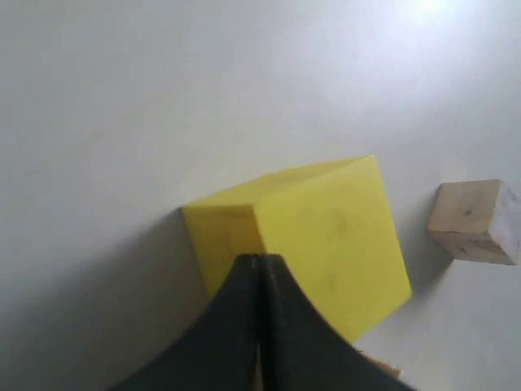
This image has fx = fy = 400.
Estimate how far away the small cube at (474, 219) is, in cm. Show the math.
True span ≈ 5.2 cm
Endpoints: (474, 182), (474, 261)
Span in the image = 261 - 182 = 79 px
Distance = focal length · true span / span in the image = 400 · 5.2 / 79 = 26.3 cm
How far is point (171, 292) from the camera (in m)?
0.169
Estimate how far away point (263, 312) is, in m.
0.098
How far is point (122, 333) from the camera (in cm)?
15.7
